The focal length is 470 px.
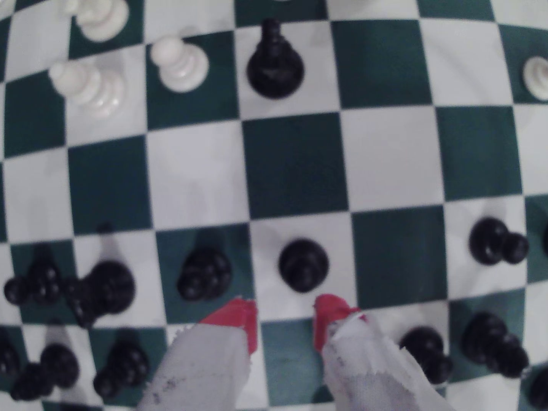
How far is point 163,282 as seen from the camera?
17.6 cm

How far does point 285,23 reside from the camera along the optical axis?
171 mm

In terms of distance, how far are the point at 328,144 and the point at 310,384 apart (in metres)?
0.093

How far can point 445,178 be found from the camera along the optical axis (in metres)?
0.168

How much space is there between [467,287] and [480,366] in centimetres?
3.6

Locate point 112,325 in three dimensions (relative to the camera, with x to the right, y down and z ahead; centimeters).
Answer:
(-6.6, 4.9, 17.7)

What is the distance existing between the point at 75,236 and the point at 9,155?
0.052 meters

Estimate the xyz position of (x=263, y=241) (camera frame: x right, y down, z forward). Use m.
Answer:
(-0.004, 0.013, 0.173)

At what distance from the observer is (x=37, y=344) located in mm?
180

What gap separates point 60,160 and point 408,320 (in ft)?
0.507

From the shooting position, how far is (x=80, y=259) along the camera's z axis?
7.01 inches

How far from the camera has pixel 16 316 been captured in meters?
0.181

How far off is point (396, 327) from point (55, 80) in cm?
15.2

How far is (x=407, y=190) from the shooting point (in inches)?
6.67

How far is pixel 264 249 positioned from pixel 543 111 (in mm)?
131

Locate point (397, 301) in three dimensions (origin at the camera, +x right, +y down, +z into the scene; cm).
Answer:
(4.7, 3.6, 17.0)

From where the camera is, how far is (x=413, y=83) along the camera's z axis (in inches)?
6.64

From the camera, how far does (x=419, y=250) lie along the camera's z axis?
169 millimetres
